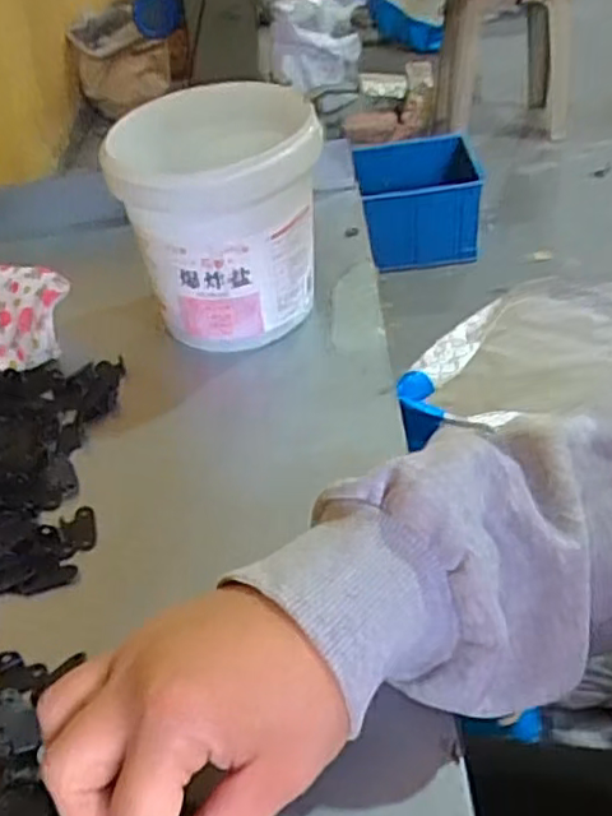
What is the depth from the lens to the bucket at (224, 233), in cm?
50.3
